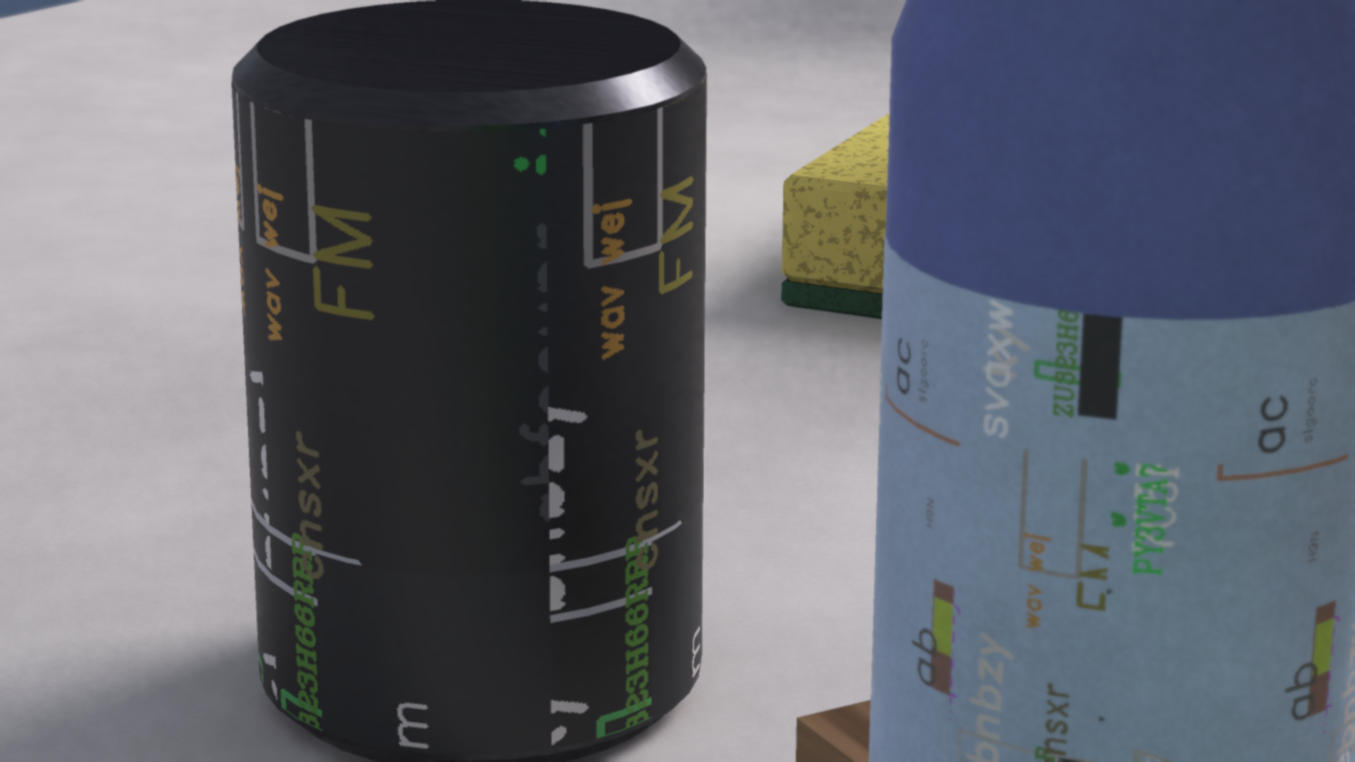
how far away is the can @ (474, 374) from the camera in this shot 42.8 cm
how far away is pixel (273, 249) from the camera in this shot 43.5 cm
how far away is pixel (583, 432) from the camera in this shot 43.6 cm
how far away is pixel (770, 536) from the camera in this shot 54.7 cm
